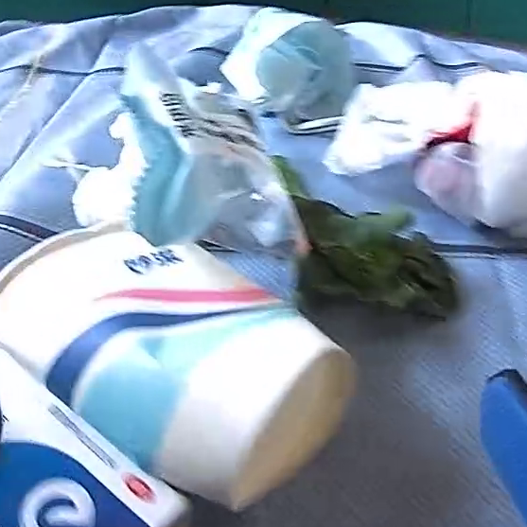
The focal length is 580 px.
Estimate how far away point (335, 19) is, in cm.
167.8
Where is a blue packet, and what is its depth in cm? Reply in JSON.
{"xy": [168, 158], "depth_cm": 16.0}
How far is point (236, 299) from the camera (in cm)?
15.6
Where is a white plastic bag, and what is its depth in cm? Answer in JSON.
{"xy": [518, 149], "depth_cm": 19.4}
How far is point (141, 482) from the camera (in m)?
0.13
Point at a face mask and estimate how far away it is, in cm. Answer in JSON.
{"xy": [296, 54], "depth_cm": 29.7}
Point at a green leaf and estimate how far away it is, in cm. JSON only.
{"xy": [377, 262], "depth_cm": 19.3}
